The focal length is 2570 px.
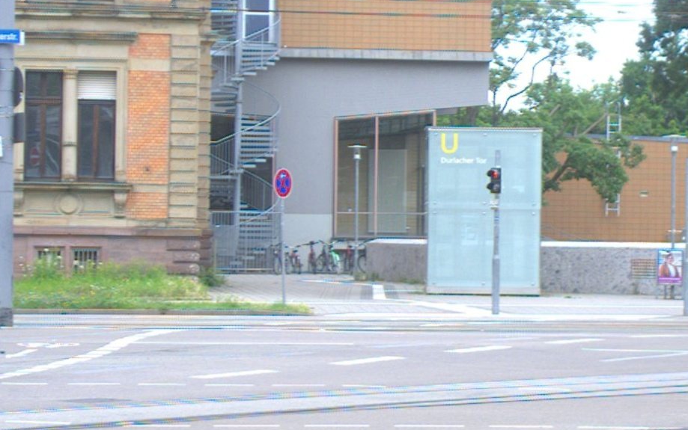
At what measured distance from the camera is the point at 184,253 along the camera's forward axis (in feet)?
198

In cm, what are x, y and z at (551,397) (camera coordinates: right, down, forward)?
(195, 171, 2423)

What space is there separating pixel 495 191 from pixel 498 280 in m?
2.21

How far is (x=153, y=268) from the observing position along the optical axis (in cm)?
5896

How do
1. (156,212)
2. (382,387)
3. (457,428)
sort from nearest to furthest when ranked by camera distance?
(457,428)
(382,387)
(156,212)

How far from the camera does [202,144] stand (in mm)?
60441

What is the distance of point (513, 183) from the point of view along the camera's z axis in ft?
177

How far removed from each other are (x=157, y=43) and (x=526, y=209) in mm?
10423

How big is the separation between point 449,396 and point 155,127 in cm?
3706

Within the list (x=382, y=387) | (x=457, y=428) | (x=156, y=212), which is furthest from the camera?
(x=156, y=212)

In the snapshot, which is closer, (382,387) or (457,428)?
(457,428)

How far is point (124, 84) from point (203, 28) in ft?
7.43

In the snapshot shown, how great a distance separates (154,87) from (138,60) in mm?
747

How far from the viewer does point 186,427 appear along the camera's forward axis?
19635 millimetres

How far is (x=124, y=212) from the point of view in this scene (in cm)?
6027

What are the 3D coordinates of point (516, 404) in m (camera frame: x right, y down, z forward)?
(1.55, 1.70, 23.11)

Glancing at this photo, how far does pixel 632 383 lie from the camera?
26.8 meters

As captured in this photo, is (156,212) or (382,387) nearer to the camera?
(382,387)

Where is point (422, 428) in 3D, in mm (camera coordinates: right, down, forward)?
(602, 1618, 19626)

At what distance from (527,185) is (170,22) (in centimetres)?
1012

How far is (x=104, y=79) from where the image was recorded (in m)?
60.5

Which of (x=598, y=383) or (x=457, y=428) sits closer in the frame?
(x=457, y=428)

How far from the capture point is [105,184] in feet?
197
